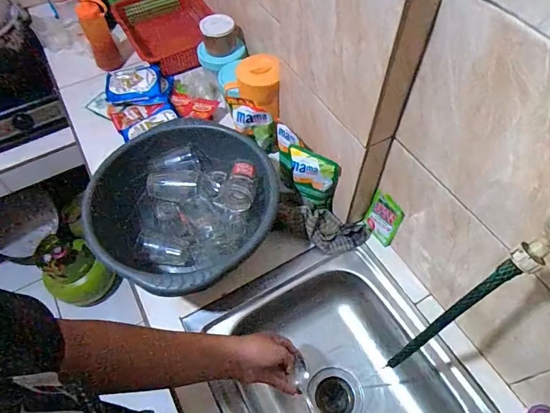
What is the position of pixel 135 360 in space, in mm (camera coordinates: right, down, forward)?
(-186, 206, 514)

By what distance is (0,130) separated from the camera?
1.214 m

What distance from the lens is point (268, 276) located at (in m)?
0.794

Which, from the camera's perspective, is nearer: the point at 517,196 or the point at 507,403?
the point at 517,196

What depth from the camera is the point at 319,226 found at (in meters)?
0.809

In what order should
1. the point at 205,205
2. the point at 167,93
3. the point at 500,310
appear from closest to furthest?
the point at 500,310
the point at 205,205
the point at 167,93

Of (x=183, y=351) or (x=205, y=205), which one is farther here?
(x=205, y=205)

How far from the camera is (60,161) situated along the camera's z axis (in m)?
1.271

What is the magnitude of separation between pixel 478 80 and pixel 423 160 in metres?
0.170

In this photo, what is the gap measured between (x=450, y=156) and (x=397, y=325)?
0.386 m

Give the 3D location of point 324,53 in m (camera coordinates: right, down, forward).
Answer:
(0.086, -0.265, 0.667)

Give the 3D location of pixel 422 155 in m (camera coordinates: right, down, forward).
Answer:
(0.234, -0.081, 0.611)

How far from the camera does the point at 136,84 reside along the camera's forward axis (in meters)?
1.049

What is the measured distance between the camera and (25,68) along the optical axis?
1144mm

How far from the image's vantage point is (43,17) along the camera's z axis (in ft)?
4.270

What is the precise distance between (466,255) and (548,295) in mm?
135

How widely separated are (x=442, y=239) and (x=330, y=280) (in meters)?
0.254

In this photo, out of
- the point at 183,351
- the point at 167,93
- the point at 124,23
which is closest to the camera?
the point at 183,351

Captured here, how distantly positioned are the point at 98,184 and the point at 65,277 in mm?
921

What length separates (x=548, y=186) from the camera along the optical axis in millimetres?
446

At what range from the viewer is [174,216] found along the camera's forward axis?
768 millimetres

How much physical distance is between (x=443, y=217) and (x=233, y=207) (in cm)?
38.2

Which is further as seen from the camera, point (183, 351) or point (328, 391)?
point (328, 391)
